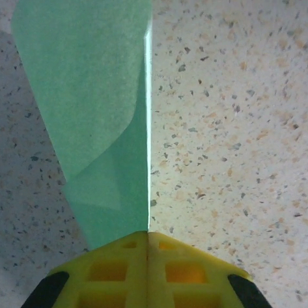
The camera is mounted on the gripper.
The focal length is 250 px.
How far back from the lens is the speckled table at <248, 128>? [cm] about 12.4 cm
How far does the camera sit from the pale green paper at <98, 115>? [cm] about 13.9 cm
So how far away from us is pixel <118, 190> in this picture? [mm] about 135 mm
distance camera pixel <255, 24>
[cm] about 12.6 cm
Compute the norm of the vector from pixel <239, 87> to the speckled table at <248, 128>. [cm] about 2.1 cm
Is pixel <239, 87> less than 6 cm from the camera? nope
